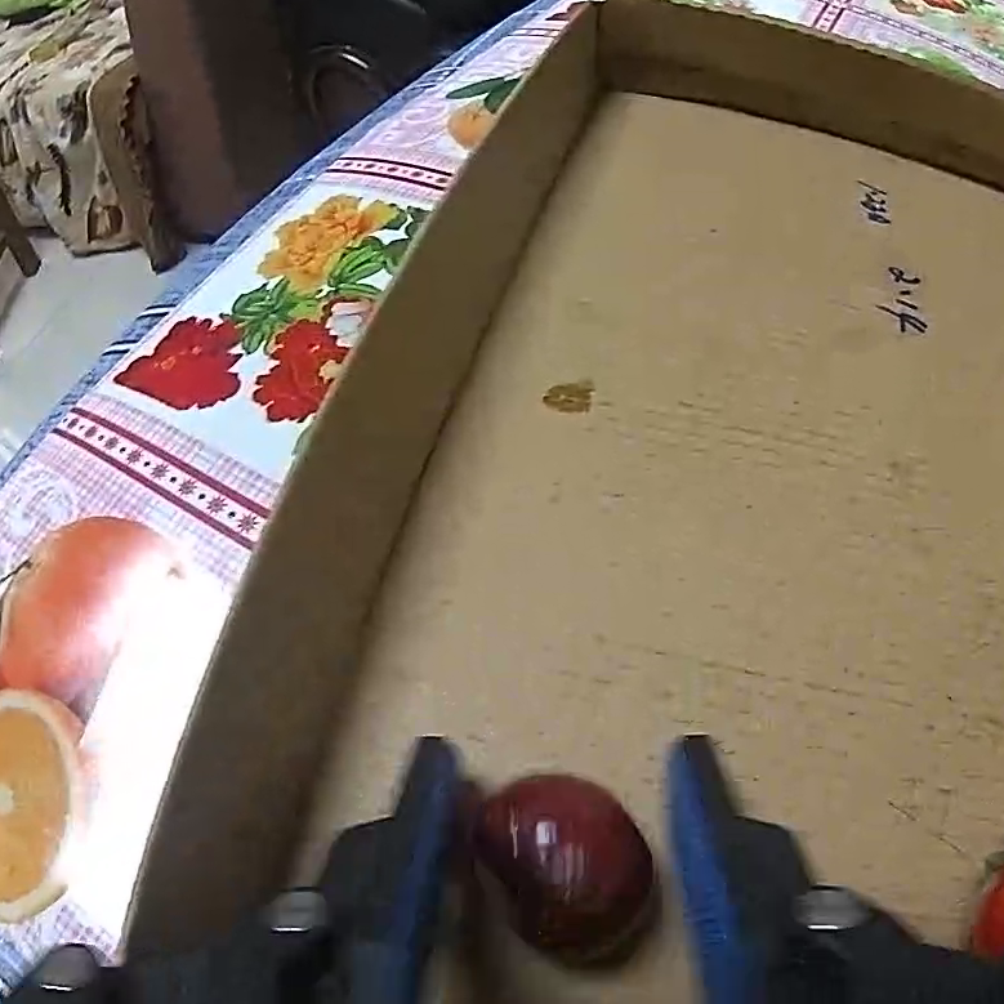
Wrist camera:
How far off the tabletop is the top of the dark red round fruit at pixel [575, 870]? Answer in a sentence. The top of the dark red round fruit at pixel [575, 870] is 2.9cm above the tabletop.
